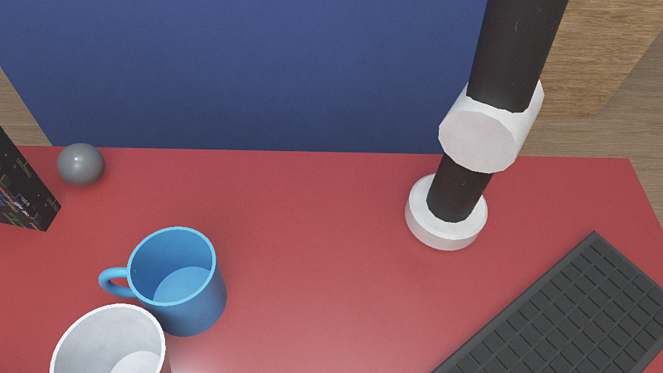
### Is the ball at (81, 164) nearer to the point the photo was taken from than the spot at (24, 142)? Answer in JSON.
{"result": true}

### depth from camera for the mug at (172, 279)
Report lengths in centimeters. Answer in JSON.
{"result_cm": 51.9}

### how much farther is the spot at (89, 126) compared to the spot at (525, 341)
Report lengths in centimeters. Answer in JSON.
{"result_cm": 59.5}

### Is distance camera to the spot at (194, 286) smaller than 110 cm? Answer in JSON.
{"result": true}

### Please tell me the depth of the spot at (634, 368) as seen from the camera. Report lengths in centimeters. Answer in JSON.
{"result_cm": 48.4}

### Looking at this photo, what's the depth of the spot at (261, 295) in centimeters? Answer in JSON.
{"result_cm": 51.9}

